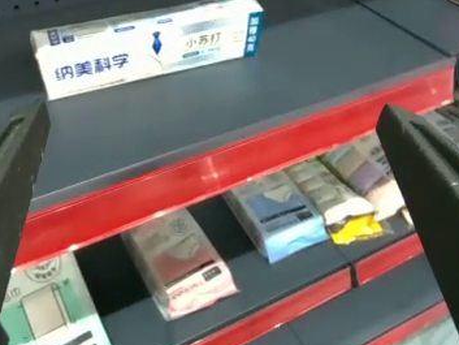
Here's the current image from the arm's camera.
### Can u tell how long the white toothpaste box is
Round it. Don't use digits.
twenty-two centimetres

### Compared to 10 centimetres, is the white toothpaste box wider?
no

